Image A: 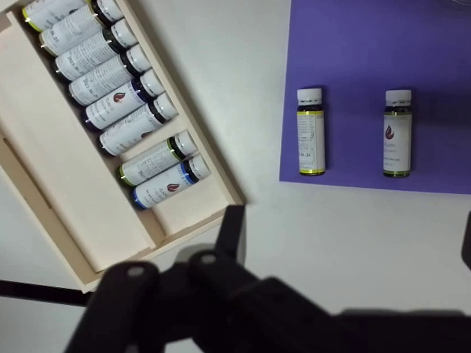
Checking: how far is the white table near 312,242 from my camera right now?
approx. 15.9 inches
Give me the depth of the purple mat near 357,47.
approx. 14.1 inches
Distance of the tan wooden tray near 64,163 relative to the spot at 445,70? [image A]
approx. 14.6 inches
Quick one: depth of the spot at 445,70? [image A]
approx. 13.8 inches
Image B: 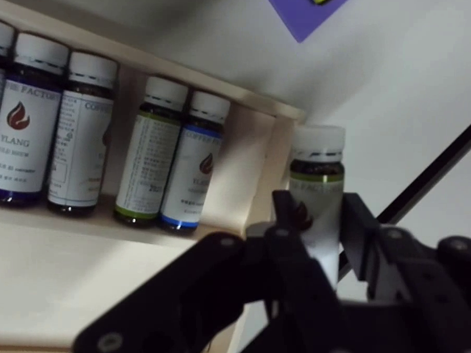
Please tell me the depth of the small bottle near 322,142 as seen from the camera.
approx. 6.5 inches
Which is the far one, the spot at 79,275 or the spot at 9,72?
the spot at 79,275
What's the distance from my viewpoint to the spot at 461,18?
approx. 11.3 inches
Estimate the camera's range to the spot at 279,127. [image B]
approx. 9.5 inches
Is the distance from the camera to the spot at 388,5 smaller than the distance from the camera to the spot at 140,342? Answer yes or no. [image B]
no
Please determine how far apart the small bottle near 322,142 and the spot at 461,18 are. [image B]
approx. 8.2 inches
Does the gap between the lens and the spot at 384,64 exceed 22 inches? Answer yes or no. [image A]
no
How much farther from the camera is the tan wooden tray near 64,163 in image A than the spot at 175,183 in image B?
8.1 inches
